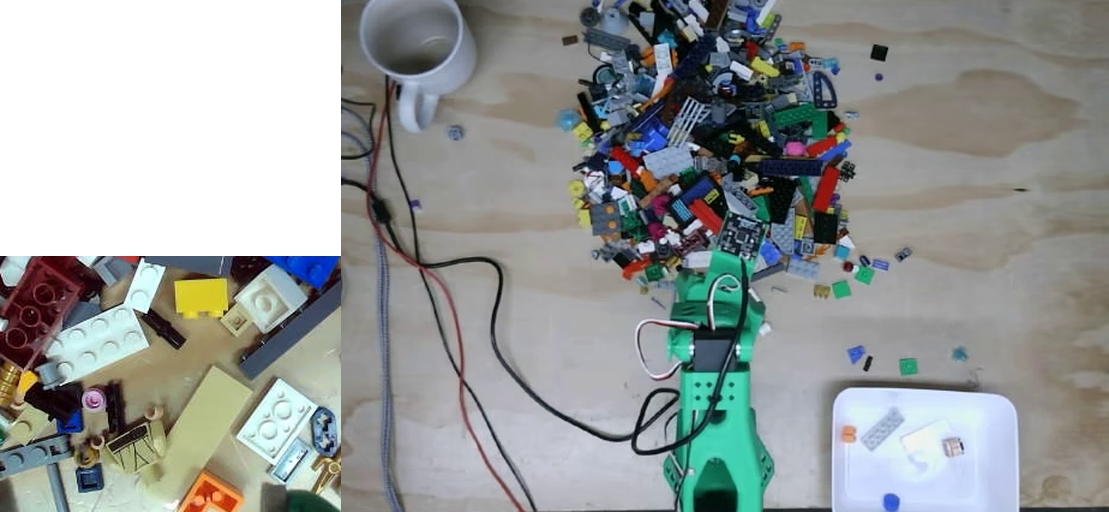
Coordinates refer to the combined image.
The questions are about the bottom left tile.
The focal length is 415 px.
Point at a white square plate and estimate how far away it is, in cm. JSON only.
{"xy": [278, 418], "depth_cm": 22.6}
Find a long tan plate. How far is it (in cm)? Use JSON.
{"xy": [202, 428], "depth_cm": 22.9}
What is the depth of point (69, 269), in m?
0.204
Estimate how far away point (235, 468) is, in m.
0.235
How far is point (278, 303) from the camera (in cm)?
21.4
